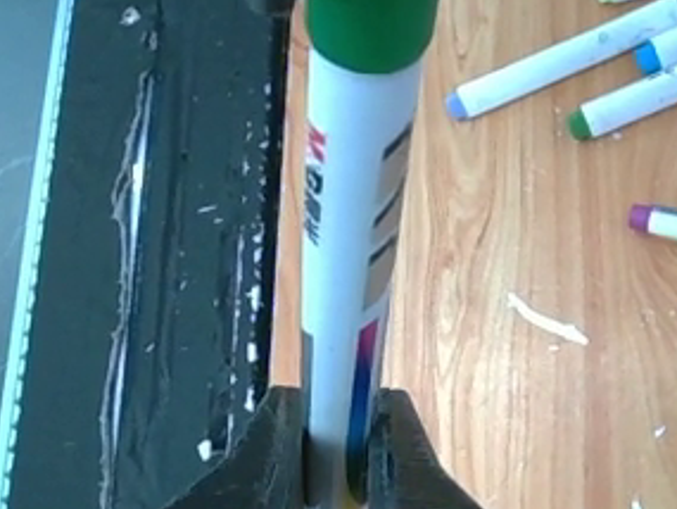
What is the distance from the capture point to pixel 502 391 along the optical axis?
0.32m

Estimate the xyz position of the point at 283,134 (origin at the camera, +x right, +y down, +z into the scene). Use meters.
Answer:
(-0.023, -0.051, 0.403)

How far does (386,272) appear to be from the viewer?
101mm

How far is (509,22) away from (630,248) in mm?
110

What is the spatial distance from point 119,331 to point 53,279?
0.05 m

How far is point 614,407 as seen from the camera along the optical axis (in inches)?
11.89

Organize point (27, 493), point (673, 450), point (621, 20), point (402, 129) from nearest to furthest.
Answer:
point (402, 129), point (673, 450), point (621, 20), point (27, 493)

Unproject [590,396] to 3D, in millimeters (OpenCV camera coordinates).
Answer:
(85, 48, 306)

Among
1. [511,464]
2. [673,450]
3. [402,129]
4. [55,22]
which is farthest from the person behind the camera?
[55,22]

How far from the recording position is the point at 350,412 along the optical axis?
120 millimetres

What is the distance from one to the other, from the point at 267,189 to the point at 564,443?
0.17m

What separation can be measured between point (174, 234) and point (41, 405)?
0.309 ft

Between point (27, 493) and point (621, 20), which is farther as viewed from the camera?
point (27, 493)

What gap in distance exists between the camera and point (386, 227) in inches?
3.73

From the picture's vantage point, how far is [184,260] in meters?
0.40

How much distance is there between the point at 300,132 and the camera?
39.9 centimetres

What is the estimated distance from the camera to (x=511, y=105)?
35.8cm

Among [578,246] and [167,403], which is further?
[167,403]

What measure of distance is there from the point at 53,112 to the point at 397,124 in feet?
1.35

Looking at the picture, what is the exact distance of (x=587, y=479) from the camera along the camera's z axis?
29.8 cm

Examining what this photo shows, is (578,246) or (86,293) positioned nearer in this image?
(578,246)

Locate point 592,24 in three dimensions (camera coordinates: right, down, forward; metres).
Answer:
(0.098, -0.088, 0.355)
